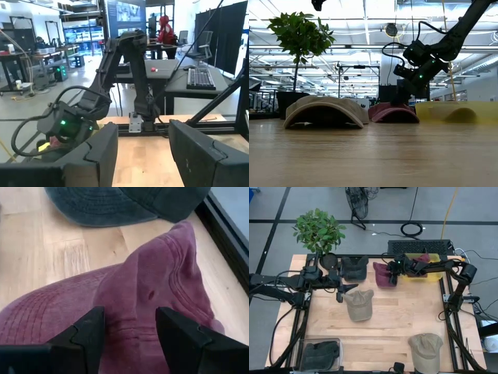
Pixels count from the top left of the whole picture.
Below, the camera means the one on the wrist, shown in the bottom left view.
Which object, the surface at x=173, y=279 or the surface at x=211, y=258, has more distance to the camera?
Answer:
surface at x=211, y=258
Has the surface at x=48, y=207 got more than 40 centimeters of space between it and the camera?
Answer:
No
Which is the more distant of the surface at x=206, y=200 and the surface at x=40, y=336?
Answer:
surface at x=206, y=200
I need to know: is the surface at x=25, y=333 nearer the camera than the surface at x=239, y=340 is?
Answer:
Yes
Tell me how far it is between the surface at x=48, y=207 and the surface at x=173, y=279. Answer in cm. Round it.
Answer:
18
